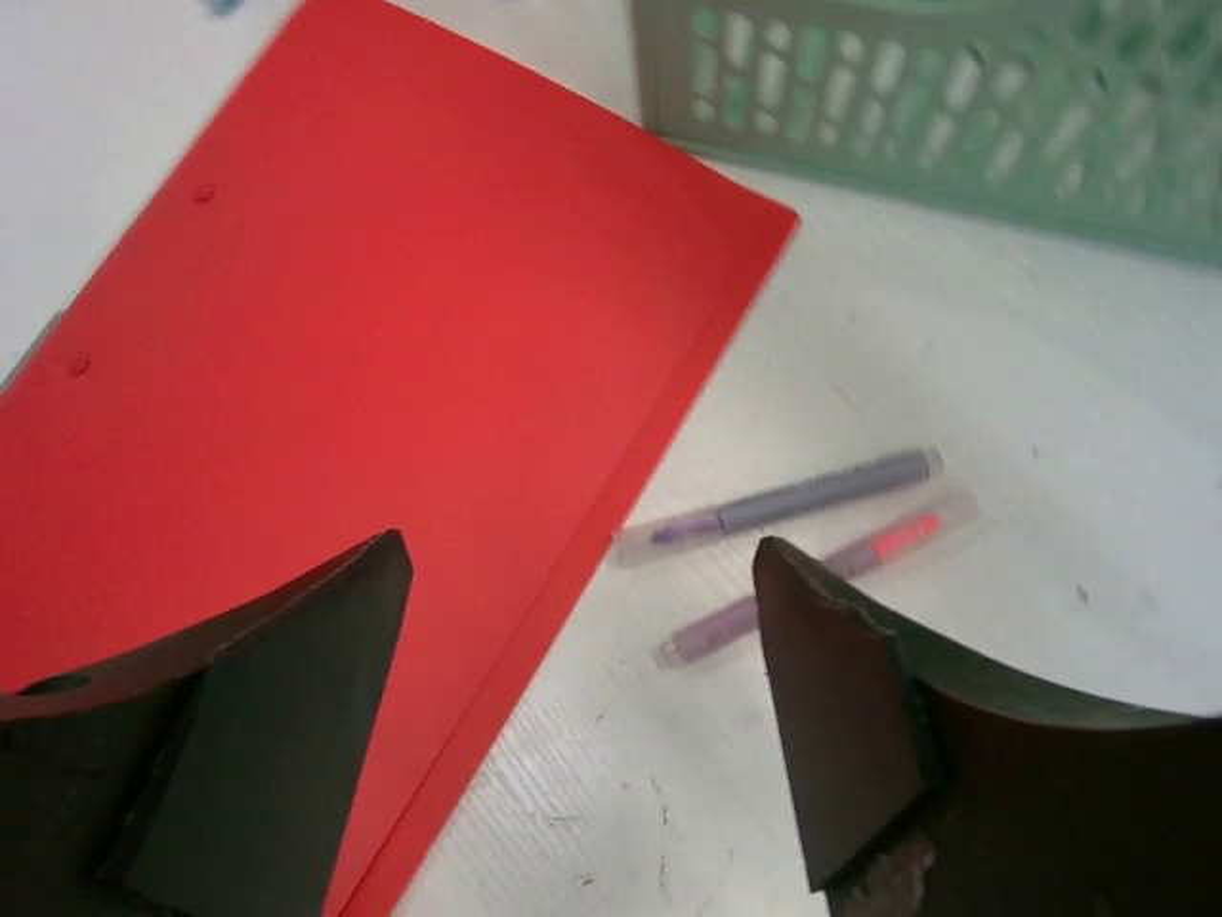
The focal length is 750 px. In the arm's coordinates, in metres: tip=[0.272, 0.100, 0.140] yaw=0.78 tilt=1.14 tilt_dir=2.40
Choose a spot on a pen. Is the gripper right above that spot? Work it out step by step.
Pen: pixel (902, 469)
Going straight down, the gripper lands at: (629, 601)
Offset right in the image ≈ 0.099 m
Offset up in the image ≈ 0.046 m
Image right, in the arm's axes = (cos(yaw), sin(yaw)) = (cos(0.78), sin(0.78)) = (0.711, 0.703)
Image up, in the arm's axes = (-sin(yaw), cos(yaw)) = (-0.703, 0.711)
Move = offset right × image right + offset up × image up = 0.099 × (0.711, 0.703) + 0.046 × (-0.703, 0.711) = (0.038, 0.102) m
Goal = tip + move = (0.272, 0.100) + (0.038, 0.102) = (0.310, 0.202) m
Length of the move = √(0.038² + 0.102²) = 0.109 m
Lined up (within 0.02 m)? 0.109 ≥ 0.02, so no
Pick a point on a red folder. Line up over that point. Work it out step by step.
Red folder: pixel (426, 300)
Going straight down, the gripper lands at: (629, 601)
Offset right in the image ≈ -0.080 m
Offset up in the image ≈ 0.117 m
Image right, in the arm's axes = (cos(yaw), sin(yaw)) = (cos(0.78), sin(0.78)) = (0.711, 0.703)
Image up, in the arm's axes = (-sin(yaw), cos(yaw)) = (-0.703, 0.711)
Move = offset right × image right + offset up × image up = -0.080 × (0.711, 0.703) + 0.117 × (-0.703, 0.711) = (-0.139, 0.027) m
Goal = tip + move = (0.272, 0.100) + (-0.139, 0.027) = (0.133, 0.127) m
Length of the move = √((-0.139)² + 0.027²) = 0.142 m
Lined up before moving (within 0.02 m)? 0.142 ≥ 0.02, so no
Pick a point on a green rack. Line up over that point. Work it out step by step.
Green rack: pixel (1066, 115)
Going straight down, the gripper lands at: (629, 601)
Offset right in the image ≈ 0.141 m
Offset up in the image ≈ 0.144 m
Image right, in the arm's axes = (cos(yaw), sin(yaw)) = (cos(0.78), sin(0.78)) = (0.711, 0.703)
Image up, in the arm's axes = (-sin(yaw), cos(yaw)) = (-0.703, 0.711)
Move = offset right × image right + offset up × image up = 0.141 × (0.711, 0.703) + 0.144 × (-0.703, 0.711) = (-0.001, 0.202) m
Goal = tip + move = (0.272, 0.100) + (-0.001, 0.202) = (0.271, 0.302) m
Length of the move = √((-0.001)² + 0.202²) = 0.202 m
Lined up before moving (within 0.02 m)? 0.202 ≥ 0.02, so no
